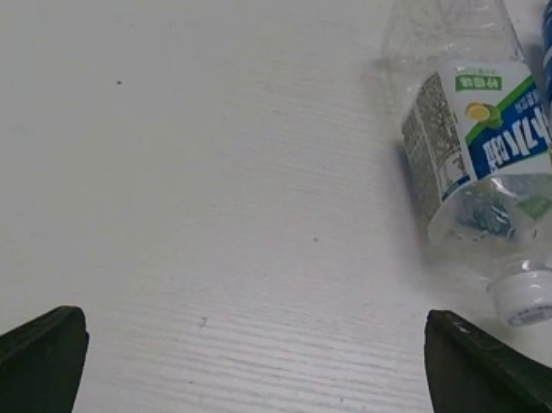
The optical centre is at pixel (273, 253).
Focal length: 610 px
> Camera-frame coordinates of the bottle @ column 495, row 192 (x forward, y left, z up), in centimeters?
[28.0, -10.1, 2.8]
